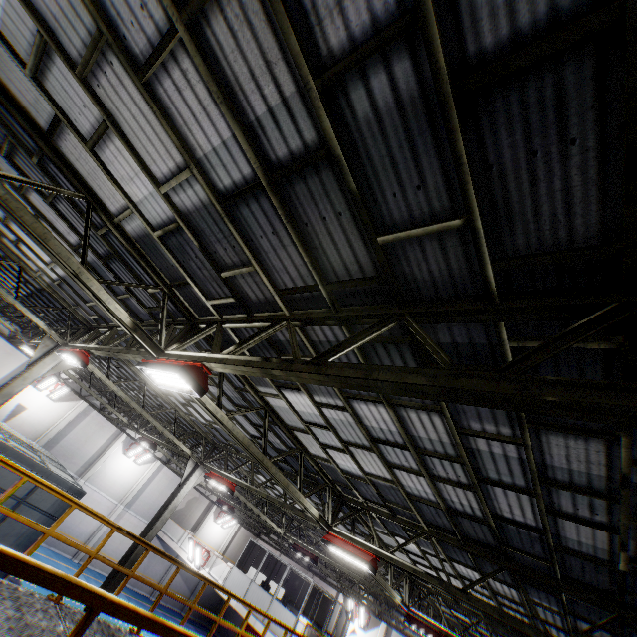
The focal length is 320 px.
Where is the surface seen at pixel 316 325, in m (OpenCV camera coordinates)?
(-0.04, 0.11, 4.59)

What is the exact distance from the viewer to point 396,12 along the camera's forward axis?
2088 millimetres

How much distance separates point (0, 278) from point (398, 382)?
61.2 ft

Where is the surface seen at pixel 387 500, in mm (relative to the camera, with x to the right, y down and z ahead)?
(1897, 4981, 8734)

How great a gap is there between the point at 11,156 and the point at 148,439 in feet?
53.8

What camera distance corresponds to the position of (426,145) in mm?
2521

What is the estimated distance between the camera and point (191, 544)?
23.3m

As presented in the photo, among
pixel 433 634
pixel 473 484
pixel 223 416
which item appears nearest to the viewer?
pixel 473 484

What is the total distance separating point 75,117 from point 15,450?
53.8 ft

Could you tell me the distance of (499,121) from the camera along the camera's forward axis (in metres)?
2.21

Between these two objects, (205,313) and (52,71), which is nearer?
(52,71)

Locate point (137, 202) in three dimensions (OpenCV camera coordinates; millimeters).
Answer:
(-2840, -1823, 5008)

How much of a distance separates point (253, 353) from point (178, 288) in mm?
1974

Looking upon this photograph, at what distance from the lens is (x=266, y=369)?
3.98 metres

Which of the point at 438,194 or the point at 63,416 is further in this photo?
the point at 63,416

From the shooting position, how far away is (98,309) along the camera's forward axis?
10023 millimetres

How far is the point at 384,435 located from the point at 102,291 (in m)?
5.77

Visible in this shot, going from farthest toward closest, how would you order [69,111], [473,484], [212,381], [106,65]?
[212,381] → [473,484] → [69,111] → [106,65]

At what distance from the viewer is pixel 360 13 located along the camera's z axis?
85.7 inches

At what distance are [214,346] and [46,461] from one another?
61.4ft

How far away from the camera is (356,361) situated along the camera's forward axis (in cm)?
500

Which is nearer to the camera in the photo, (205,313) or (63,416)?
(205,313)

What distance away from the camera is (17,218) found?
469 centimetres
